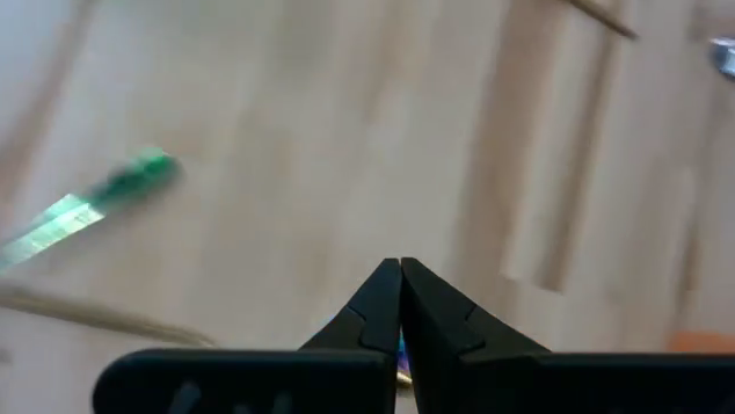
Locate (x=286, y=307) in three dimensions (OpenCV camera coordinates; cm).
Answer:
(-4.4, 5.6, 20.6)

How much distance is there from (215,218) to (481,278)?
0.520 ft

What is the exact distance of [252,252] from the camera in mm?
204

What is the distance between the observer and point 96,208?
19.1cm

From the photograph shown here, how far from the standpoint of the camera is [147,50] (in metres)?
0.200

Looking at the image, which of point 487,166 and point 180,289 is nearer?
point 180,289

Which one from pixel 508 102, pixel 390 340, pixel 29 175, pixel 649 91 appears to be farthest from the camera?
pixel 649 91

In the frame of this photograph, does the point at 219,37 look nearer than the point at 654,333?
Yes

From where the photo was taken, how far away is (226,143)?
0.205m

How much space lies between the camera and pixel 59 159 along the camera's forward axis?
0.620ft

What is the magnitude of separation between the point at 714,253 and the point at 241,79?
33.7cm

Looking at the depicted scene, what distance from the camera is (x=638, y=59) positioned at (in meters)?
0.260

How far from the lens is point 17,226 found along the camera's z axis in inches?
7.23

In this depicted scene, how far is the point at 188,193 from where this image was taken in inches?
7.87

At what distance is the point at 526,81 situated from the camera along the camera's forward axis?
24.2 cm

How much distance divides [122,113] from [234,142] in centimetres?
5.8

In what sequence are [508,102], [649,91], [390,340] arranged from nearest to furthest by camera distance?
[390,340] < [508,102] < [649,91]

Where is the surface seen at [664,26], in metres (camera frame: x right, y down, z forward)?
(0.212, -0.129, 0.266)

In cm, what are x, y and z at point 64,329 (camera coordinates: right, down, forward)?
(-15.1, 6.1, 18.5)

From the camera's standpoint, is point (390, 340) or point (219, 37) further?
point (219, 37)

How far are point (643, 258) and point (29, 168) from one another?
367 millimetres

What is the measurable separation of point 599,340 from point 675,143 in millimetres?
149

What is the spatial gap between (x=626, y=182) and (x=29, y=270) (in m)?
0.353
